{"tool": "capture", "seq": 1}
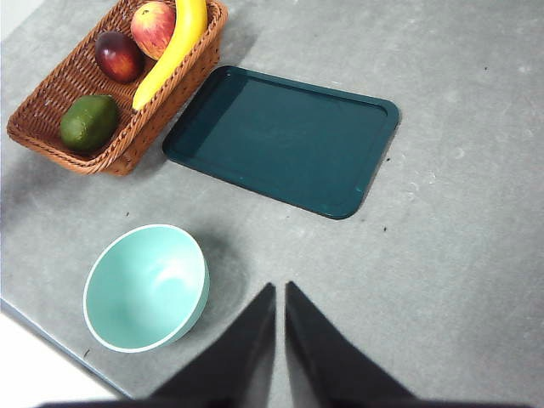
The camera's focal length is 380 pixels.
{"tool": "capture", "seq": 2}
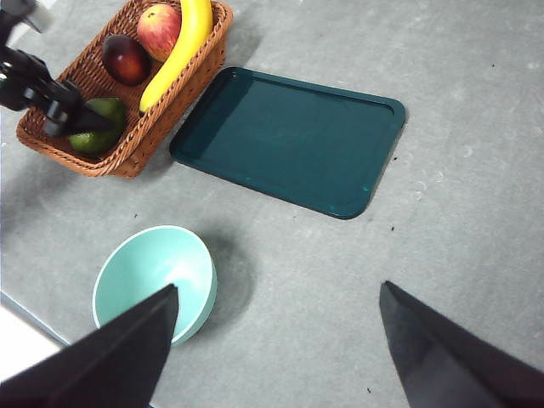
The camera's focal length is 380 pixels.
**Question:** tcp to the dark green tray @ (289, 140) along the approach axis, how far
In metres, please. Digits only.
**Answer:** 0.356

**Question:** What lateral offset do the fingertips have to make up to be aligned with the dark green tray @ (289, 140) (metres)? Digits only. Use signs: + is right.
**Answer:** +0.013

